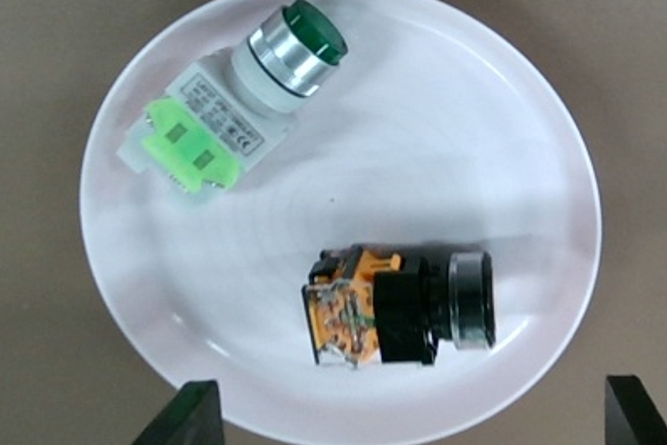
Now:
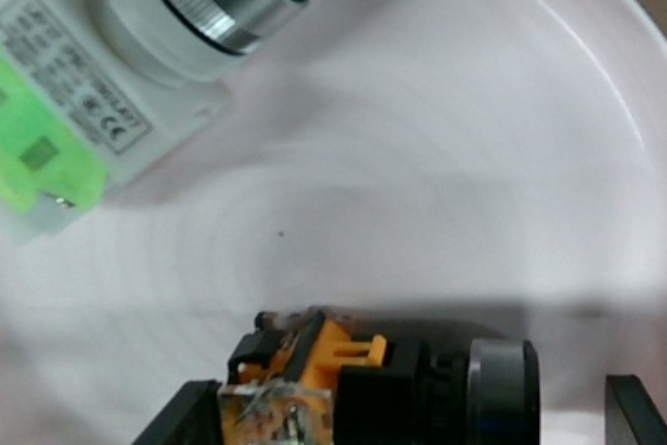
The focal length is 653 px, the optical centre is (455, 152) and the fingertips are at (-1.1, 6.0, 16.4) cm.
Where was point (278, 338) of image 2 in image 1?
[335, 262]
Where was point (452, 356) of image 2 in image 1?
[440, 264]
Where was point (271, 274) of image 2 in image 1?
[327, 225]
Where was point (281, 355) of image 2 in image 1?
[338, 271]
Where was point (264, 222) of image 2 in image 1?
[322, 193]
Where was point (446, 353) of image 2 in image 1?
[436, 263]
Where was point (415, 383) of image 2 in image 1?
[419, 278]
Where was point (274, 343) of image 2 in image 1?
[334, 264]
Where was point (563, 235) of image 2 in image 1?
[501, 184]
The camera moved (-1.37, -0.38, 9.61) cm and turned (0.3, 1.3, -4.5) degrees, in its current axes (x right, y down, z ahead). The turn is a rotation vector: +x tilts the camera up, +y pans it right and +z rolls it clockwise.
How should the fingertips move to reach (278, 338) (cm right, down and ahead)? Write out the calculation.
Match in image 1: (335, 262)
Lens distortion: small
With the camera's turn undone = (335, 262) rotated by (-0.3, -1.3, 4.5) degrees = (311, 256)
Disparity in y = 256 - 338 = -82 px
Pixels from centre = 256 - 152 = 104 px
Depth = (focal length * move down - pixels from centre * move ahead) / disparity = (653 * (-0.38) - 104 * 9.61) / (-82) = (-248.14 - 999.44) / (-82) = -1247.58 / (-82) = 15.2 cm
Right of the camera = (x - centre x) * depth / focal length = (278 - 455) * 15.2 / 653 = -4.1 cm
Down from the camera = (y - centre y) * depth / focal length = (338 - 152) * 15.2 / 653 = 4.3 cm
From the fingertips = (right, down, depth) - fingertips = (-4.1, 4.3, 15.2) - (-1.1, 6.0, 16.4) = (-3.0, -1.7, -1.2) cm
Between the fingers? maybe
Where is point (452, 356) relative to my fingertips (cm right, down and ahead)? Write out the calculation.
Match in image 1: (440, 264)
Lens distortion: small
With the camera's turn undone = (440, 264) rotated by (-0.3, -1.3, 4.5) degrees = (416, 266)
Disparity in y = 266 - 356 = -90 px
Pixels from centre = 266 - 152 = 114 px
Depth = (focal length * move down - pixels from centre * move ahead) / disparity = (653 * (-0.38) - 114 * 9.61) / (-90) = (-248.14 - 1095.54) / (-90) = -1343.68 / (-90) = 14.9 cm
Right of the camera = (x - centre x) * depth / focal length = (452 - 455) * 14.9 / 653 = -0.1 cm
Down from the camera = (y - centre y) * depth / focal length = (356 - 152) * 14.9 / 653 = 4.7 cm
From the fingertips = (right, down, depth) - fingertips = (-0.1, 4.7, 14.9) - (-1.1, 6.0, 16.4) = (1.0, -1.3, -1.5) cm
Between the fingers? maybe
